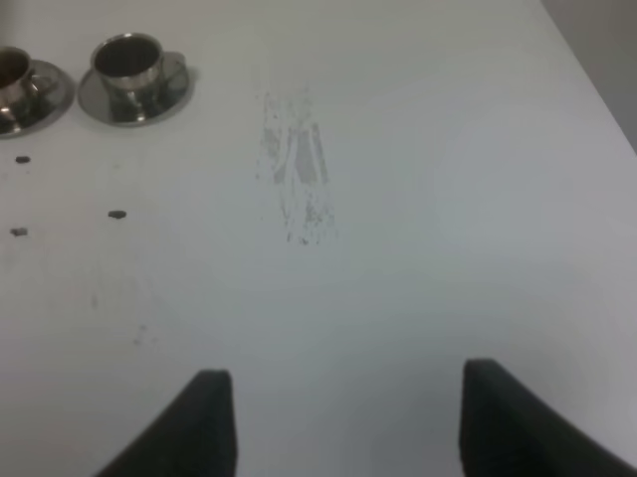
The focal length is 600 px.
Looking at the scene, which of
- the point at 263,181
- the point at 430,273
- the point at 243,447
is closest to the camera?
the point at 243,447

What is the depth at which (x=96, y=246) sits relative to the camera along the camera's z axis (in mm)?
429

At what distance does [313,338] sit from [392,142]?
0.183 metres

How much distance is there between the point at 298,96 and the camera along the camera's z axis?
51.8 centimetres

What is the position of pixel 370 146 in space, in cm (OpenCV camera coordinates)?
(4.0, -7.4, 48.1)

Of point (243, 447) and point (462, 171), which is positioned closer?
point (243, 447)

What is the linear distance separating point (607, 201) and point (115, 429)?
0.365m

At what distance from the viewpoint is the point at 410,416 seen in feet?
1.151

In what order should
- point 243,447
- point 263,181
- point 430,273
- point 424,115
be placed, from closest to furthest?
point 243,447 < point 430,273 < point 263,181 < point 424,115

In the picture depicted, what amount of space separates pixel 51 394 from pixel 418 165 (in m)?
0.298

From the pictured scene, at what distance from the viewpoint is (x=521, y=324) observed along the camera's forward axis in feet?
1.265

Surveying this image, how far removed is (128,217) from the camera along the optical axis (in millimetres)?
444

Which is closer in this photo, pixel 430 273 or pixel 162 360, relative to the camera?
pixel 162 360

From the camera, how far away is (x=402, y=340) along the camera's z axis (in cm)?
38.0

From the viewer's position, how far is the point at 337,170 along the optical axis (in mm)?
467

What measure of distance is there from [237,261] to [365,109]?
179mm

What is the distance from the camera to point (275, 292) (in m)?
0.402

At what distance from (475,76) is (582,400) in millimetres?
293

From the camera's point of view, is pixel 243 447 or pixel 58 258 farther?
pixel 58 258

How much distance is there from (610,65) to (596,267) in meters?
0.208

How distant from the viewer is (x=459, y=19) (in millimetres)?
576

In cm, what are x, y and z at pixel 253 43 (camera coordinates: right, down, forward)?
(-6.2, -18.1, 56.2)

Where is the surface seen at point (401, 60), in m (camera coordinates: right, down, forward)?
(0.072, -0.160, 0.544)
